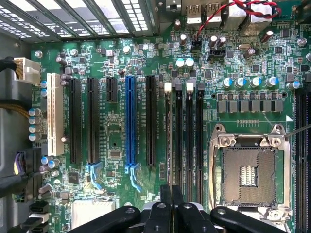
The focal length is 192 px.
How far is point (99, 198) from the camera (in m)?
0.205
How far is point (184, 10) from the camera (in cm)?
17.9
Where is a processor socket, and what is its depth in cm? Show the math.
Location: (247, 170)
Edge pixels: (208, 176), (290, 176)
Size in pixels = 290 − 208 = 82 px
Physical size ≈ 7.9 cm
Distance = focal length × physical size / size in pixels = 192 × 7.9 / 82 = 18.5 cm
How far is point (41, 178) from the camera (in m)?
0.209
